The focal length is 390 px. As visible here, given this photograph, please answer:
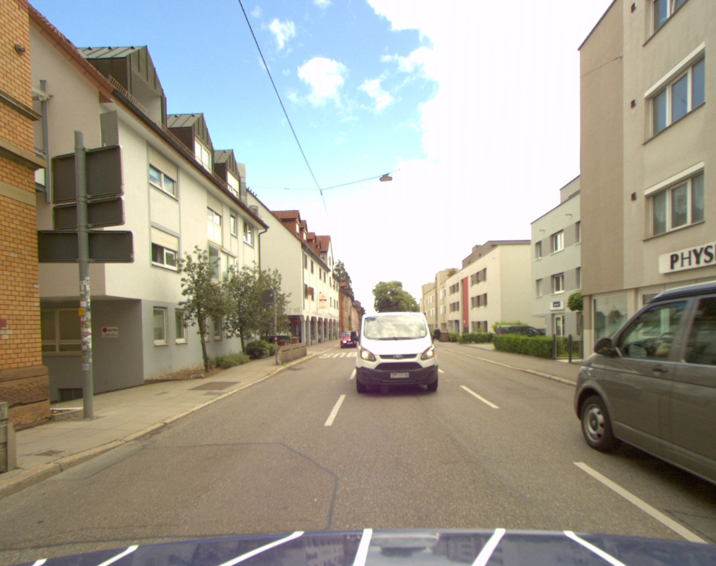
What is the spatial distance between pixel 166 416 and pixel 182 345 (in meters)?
8.26

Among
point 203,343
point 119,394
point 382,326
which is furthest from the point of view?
point 203,343

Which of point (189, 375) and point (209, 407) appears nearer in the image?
point (209, 407)

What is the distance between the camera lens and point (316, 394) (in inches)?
396

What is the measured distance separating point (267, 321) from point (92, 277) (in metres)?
10.1

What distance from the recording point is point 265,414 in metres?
7.91

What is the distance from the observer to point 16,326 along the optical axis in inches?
253

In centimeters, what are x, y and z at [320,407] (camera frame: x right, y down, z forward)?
(-93, 273, 828)

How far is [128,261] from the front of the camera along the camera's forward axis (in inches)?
297

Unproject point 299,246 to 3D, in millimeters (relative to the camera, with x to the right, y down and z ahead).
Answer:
(-5584, -3051, 35192)

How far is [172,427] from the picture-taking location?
23.1 ft

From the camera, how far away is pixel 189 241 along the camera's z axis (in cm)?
1696

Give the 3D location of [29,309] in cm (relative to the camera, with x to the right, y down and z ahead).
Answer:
(-565, 48, 671)

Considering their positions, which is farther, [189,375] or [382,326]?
[189,375]

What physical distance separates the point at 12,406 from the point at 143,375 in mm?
7244

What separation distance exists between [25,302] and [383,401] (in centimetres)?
687

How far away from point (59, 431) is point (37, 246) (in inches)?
134

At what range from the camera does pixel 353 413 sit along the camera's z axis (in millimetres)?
7548

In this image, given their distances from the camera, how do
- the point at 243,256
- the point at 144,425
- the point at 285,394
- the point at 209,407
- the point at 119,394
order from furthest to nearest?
the point at 243,256 → the point at 119,394 → the point at 285,394 → the point at 209,407 → the point at 144,425

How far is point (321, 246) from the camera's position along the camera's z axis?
4993cm

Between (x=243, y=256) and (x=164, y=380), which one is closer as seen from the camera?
(x=164, y=380)

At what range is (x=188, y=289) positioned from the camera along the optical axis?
16569 millimetres

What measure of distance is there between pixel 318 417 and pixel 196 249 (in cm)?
984
